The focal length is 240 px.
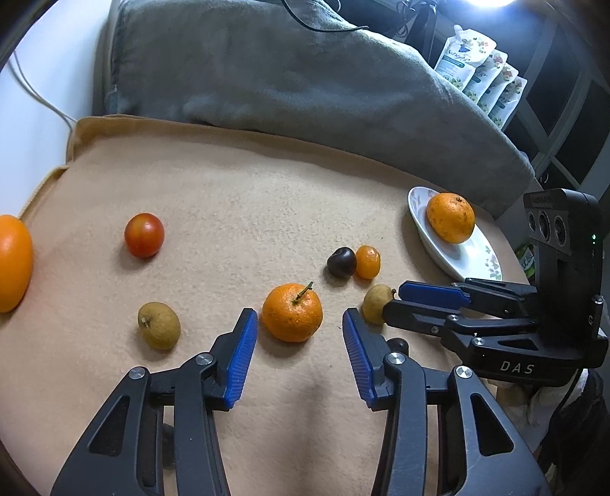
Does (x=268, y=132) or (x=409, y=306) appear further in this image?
(x=268, y=132)

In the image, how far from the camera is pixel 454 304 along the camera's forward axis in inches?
5.97

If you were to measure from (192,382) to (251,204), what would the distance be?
16.8 cm

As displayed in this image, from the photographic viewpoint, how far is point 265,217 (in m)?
0.203

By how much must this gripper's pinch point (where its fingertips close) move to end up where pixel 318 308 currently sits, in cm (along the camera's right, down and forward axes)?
(1.1, -0.2, 0.7)

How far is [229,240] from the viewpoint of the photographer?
17.7cm

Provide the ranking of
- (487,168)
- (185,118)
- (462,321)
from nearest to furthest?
1. (462,321)
2. (185,118)
3. (487,168)

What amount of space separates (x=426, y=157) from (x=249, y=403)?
384 millimetres

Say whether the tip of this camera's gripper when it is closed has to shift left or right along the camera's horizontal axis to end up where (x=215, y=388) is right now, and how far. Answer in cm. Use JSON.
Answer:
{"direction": "left", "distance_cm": 2.9}

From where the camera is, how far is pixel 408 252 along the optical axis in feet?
0.787

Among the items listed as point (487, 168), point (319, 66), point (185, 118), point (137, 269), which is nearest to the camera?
point (137, 269)

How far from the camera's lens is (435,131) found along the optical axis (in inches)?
10.61

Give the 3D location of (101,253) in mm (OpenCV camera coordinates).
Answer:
(-150, 0, 129)

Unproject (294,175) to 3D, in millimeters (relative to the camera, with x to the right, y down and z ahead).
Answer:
(-7, -88, 252)

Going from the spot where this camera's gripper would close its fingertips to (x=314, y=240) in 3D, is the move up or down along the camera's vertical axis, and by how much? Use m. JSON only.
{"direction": "up", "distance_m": 0.047}

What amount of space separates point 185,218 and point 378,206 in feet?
0.705

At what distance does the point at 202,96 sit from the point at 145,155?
98 millimetres

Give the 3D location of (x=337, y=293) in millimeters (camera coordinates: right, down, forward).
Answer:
(29, 31, 179)

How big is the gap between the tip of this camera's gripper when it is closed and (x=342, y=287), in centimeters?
6.4

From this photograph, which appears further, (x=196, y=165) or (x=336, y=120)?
(x=336, y=120)

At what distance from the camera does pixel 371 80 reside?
0.216m

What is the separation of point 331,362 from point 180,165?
0.227 metres

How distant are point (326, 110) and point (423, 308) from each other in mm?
232

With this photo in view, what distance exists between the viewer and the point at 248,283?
0.160 metres

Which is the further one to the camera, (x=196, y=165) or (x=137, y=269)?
(x=196, y=165)

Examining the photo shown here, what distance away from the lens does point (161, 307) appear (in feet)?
0.363

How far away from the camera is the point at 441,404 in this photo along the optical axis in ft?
0.197
